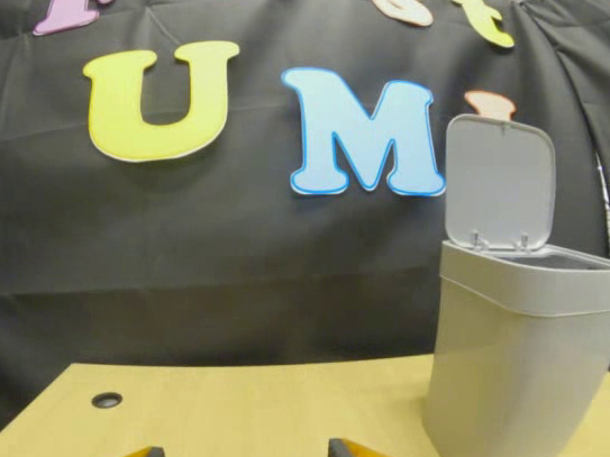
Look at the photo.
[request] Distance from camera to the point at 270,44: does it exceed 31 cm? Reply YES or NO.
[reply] YES
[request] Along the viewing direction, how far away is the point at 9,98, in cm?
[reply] 60.4
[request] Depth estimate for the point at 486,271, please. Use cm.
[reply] 34.2
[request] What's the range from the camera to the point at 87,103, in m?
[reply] 0.645
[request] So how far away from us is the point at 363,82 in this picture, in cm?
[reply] 78.4
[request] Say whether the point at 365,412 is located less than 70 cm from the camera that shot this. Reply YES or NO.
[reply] YES
